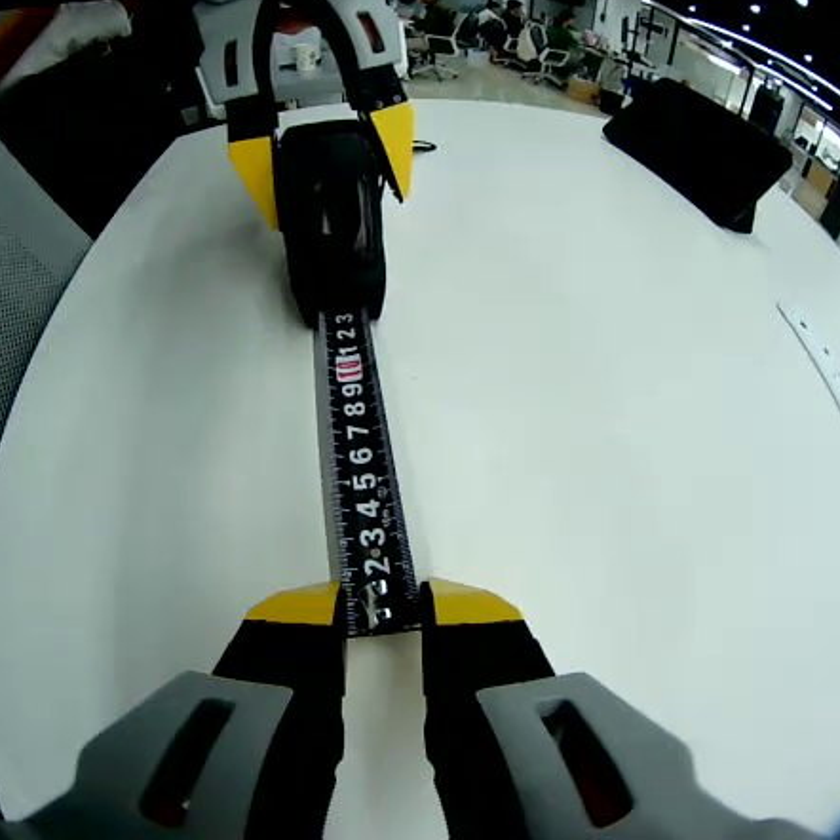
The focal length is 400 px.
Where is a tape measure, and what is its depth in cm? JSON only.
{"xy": [371, 555], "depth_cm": 12.1}
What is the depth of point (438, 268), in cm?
21.8
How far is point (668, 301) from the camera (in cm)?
20.3
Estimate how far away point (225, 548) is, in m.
0.134
